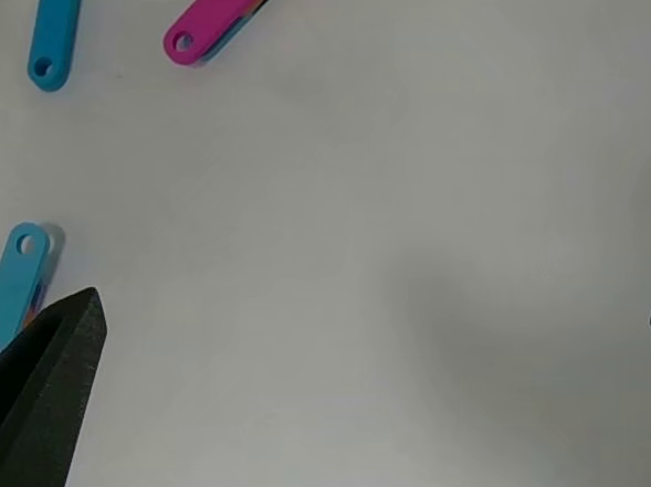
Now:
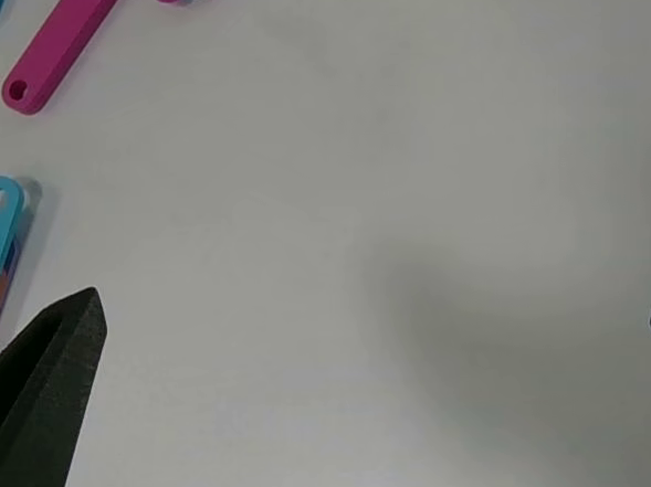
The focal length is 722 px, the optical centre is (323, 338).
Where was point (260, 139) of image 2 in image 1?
[270, 188]
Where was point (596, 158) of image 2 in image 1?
[578, 205]
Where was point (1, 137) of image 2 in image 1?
[30, 184]
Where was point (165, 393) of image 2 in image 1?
[181, 423]
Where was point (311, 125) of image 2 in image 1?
[316, 175]
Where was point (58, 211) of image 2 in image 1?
[81, 254]
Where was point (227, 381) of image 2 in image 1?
[239, 412]
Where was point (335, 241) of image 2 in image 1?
[340, 281]
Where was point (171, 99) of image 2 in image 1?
[188, 152]
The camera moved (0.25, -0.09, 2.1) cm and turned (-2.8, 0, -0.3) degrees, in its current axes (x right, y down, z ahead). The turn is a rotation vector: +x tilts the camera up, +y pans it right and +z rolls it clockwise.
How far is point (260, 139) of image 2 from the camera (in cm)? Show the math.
Same point in image 1: (270, 188)
Lens distortion: small
Without the rotation = (270, 188) rotated by (2.8, 0, 0.3) degrees = (270, 151)
Shift in y = 151 - 139 = 12 px
Pixels from centre = 151 - 338 = -187 px
Depth = (focal length * move down - pixels from centre * move ahead) / shift = (722 * (-0.09) - (-187) * 2.1) / 12 = (-64.98 - (-392.7)) / 12 = 327.72 / 12 = 27.3 cm
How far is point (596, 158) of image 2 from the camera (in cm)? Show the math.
Same point in image 1: (578, 205)
Lens distortion: small
Without the rotation = (578, 205) rotated by (2.8, 0, 0.3) degrees = (581, 170)
Shift in x = 581 - 596 = -15 px
Pixels from centre = 581 - 323 = 258 px
Depth = (focal length * move right - pixels from centre * move ahead) / shift = (722 * 0.25 - 258 * 2.1) / (-15) = (180.5 - 541.8) / (-15) = -361.3 / (-15) = 24.1 cm
